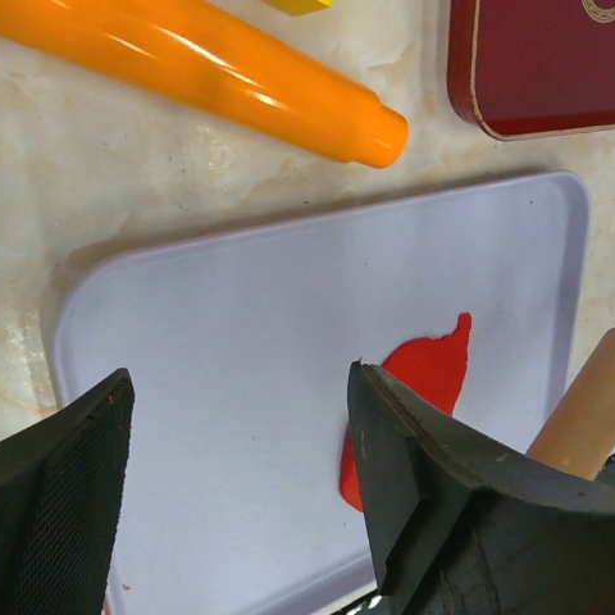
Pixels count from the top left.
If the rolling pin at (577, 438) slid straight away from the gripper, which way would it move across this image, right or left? Right
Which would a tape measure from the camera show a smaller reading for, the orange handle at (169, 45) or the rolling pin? The orange handle
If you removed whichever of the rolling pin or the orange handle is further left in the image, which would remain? The rolling pin
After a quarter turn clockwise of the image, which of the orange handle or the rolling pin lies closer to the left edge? The rolling pin
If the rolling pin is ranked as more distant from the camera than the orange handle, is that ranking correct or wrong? Correct
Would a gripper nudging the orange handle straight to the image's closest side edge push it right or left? Left
